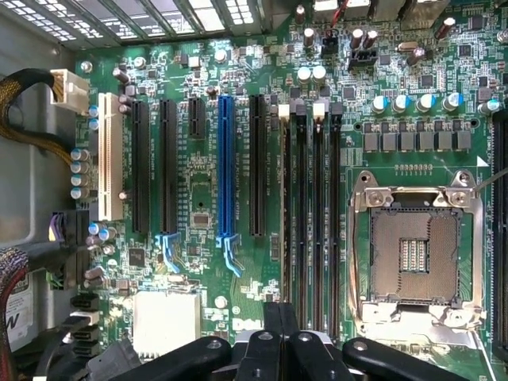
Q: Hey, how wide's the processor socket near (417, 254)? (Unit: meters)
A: ~0.049 meters.
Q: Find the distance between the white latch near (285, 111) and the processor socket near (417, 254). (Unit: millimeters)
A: ~118 millimeters.
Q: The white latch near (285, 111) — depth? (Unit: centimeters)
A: ~18.5 centimeters.
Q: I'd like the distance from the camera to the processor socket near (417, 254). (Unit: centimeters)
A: ~19.0 centimeters.
